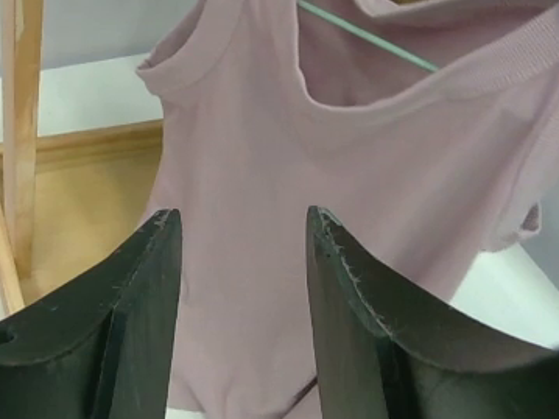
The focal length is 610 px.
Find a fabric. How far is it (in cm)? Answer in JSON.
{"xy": [290, 116], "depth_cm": 35.3}
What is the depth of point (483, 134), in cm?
30.5
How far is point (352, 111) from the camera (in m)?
0.327
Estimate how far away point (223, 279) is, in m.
0.456
